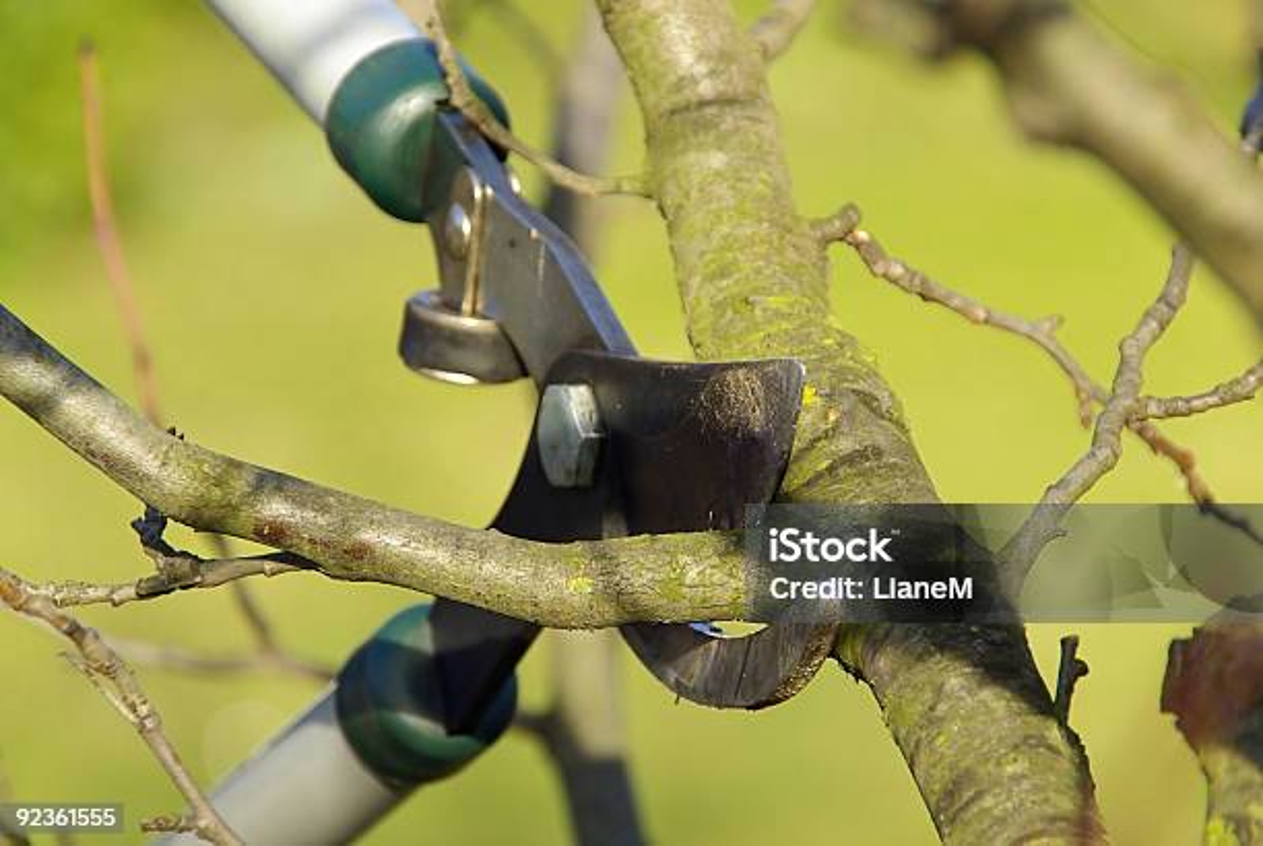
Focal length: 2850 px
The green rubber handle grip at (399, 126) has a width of 43 millimetres.
